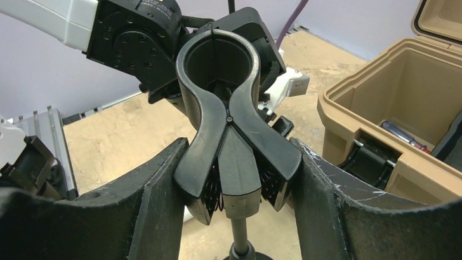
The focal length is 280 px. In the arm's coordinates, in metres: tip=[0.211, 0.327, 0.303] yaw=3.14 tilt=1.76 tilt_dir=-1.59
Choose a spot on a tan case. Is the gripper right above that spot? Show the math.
Tan case: at (441, 68)
Going straight down, the gripper lands at: (238, 160)
Error right in the image ≈ 0.299 m
Error up in the image ≈ 0.265 m
Image right, in the arm's axes = (cos(yaw), sin(yaw)) = (cos(3.14), sin(3.14)) = (-1.000, 0.002)
Image up, in the arm's axes = (-sin(yaw), cos(yaw)) = (-0.002, -1.000)
Move = error right · image right + error up · image up = 0.299 · (-1.000, 0.002) + 0.265 · (-0.002, -1.000) = (-0.300, -0.264) m
Target = tip + move = (0.211, 0.327) + (-0.300, -0.264) = (-0.089, 0.063) m
Distance to move = √((-0.300)² + (-0.264)²) = 0.400 m
Lined up (within 0.02 m)? 0.400 ≥ 0.02, so no
